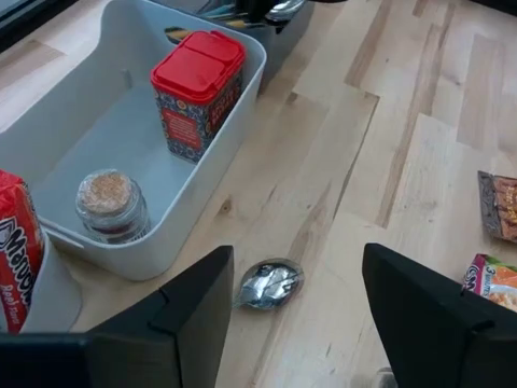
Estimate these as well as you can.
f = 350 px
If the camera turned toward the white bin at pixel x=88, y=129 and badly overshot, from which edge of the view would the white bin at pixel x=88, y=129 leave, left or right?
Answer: Right
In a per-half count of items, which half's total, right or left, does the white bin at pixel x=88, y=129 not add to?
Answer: Right
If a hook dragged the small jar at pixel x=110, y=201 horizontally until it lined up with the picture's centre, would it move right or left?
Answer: Right
